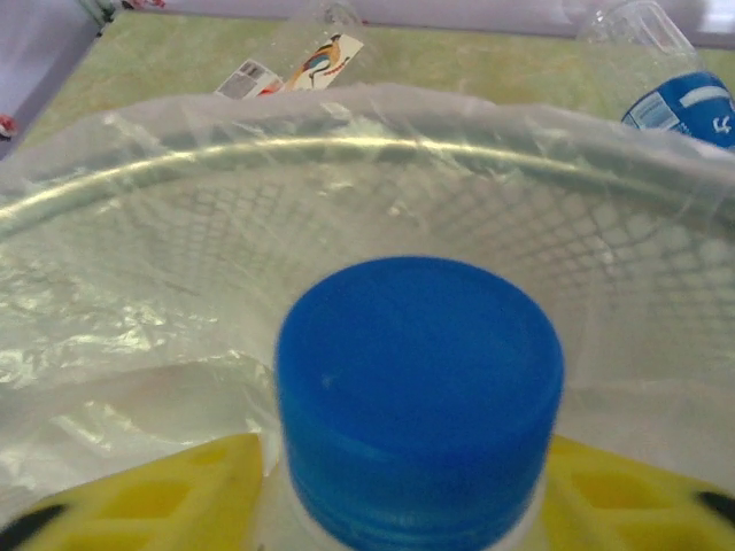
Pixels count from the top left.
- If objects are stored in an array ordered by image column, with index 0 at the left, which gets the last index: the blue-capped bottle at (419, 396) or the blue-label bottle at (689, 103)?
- The blue-label bottle
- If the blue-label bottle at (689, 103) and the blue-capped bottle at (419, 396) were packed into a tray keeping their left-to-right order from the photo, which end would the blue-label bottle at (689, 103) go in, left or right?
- Right
